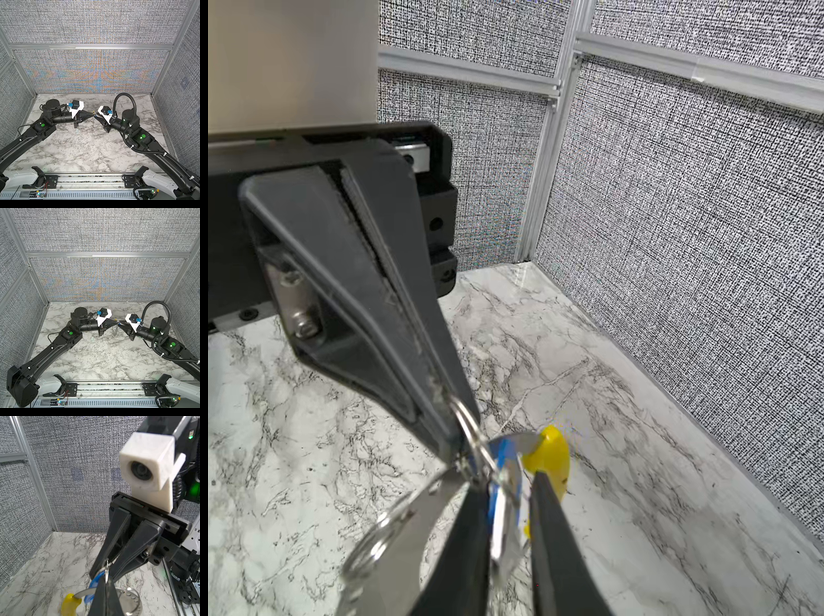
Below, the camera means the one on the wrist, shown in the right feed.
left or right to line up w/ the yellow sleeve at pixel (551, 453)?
Pretty sure it's right.

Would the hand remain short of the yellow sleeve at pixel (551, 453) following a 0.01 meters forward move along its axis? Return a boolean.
true

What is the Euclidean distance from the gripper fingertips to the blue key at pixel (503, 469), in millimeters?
Around 14 millimeters to the blue key at pixel (503, 469).

